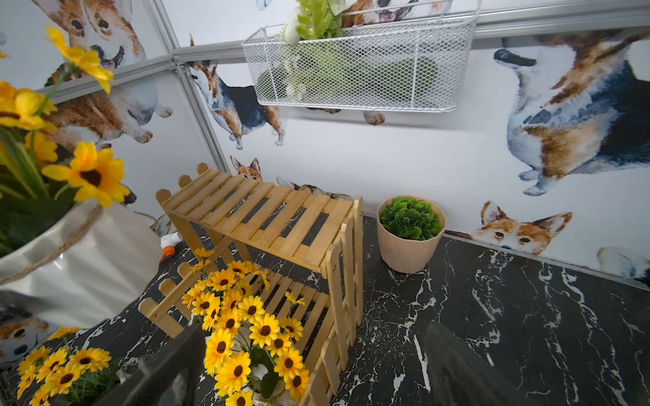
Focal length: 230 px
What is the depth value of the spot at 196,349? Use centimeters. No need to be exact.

The camera is 8 centimeters from the spot at 196,349.

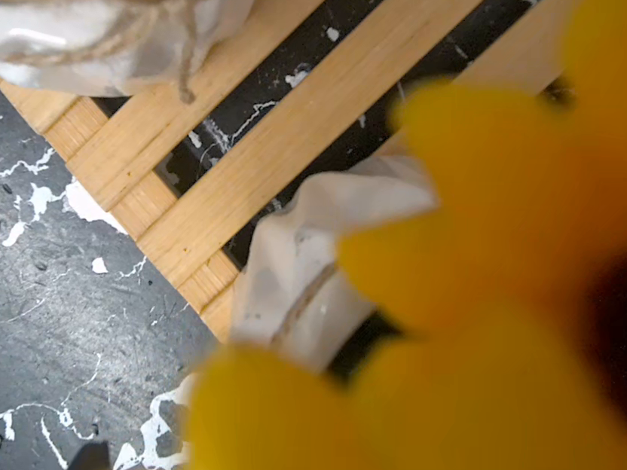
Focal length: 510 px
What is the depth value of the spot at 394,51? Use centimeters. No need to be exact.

The camera is 15 centimeters from the spot at 394,51.

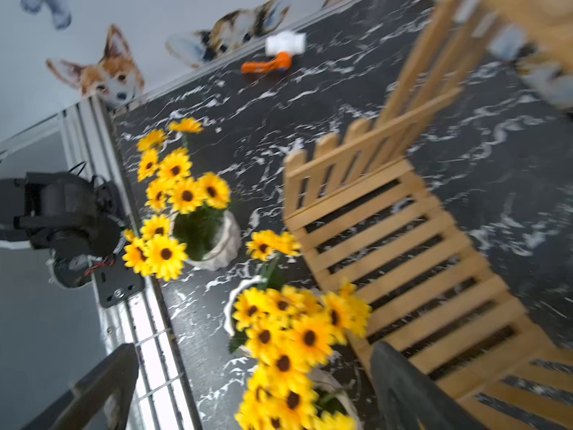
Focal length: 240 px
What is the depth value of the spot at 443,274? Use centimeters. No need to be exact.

The camera is 35 centimeters from the spot at 443,274.

